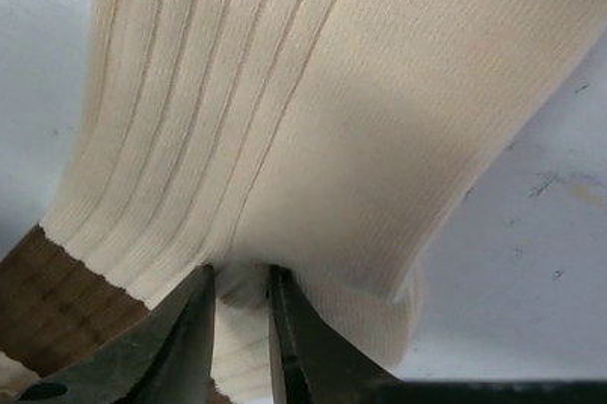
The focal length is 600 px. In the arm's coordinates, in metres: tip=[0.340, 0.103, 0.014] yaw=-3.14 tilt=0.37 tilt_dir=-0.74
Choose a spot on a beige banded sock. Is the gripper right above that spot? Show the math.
Beige banded sock: at (331, 29)
Going straight down, the gripper lands at: (240, 279)
Gap right in the picture: about 0.019 m
Gap up in the picture: about 0.066 m
Picture right, in the arm's axes = (cos(yaw), sin(yaw)) = (cos(-3.14), sin(-3.14)) = (-1.000, -0.002)
Picture up, in the arm's axes = (-sin(yaw), cos(yaw)) = (0.002, -1.000)
Move = gap right * picture right + gap up * picture up = 0.019 * (-1.000, -0.002) + 0.066 * (0.002, -1.000) = (-0.019, -0.066) m
Goal = tip + move = (0.340, 0.103) + (-0.019, -0.066) = (0.321, 0.037) m
Distance to move = sqrt((-0.019)^2 + (-0.066)^2) = 0.069 m
Lined up (within 0.02 m)? 0.069 >= 0.02, so no
